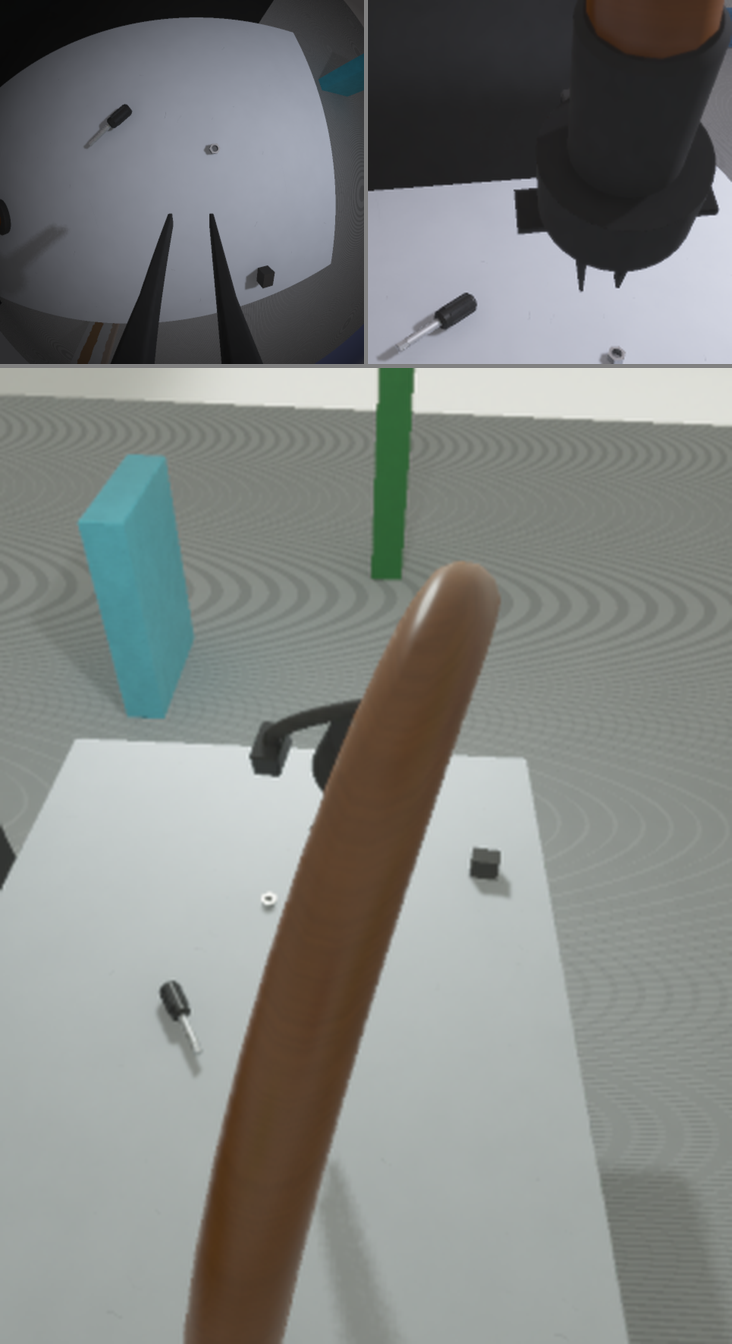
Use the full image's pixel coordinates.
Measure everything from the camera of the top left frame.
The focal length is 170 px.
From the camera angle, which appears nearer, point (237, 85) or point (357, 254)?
point (237, 85)

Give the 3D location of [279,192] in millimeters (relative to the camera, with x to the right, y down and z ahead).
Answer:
(185, 20, 286)

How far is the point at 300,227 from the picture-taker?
0.958 ft

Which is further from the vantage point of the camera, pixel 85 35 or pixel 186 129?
pixel 85 35

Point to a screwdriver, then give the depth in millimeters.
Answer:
(114, 121), 251 millimeters

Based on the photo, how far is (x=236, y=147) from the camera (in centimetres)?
28.0

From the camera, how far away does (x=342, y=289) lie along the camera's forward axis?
3.713 ft

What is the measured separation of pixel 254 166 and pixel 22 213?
51.1cm

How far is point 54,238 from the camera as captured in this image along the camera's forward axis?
0.904 ft

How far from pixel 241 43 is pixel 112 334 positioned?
1.661 metres

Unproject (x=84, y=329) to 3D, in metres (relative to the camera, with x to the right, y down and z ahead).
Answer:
(-1.028, 1.421, 1.034)

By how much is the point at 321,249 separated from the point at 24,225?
2.361ft

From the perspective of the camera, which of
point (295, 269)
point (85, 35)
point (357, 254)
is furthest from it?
point (357, 254)

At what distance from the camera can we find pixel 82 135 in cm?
26.9

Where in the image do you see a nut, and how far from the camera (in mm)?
(217, 146), 272 mm

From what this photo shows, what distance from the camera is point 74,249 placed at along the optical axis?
0.278 meters

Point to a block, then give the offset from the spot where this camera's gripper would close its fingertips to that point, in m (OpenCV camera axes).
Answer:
(266, 276), offset (0.148, 0.158, 0.158)

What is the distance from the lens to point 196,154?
27.8 cm

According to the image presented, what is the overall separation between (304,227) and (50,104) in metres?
0.606

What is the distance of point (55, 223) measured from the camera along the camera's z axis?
0.900 ft
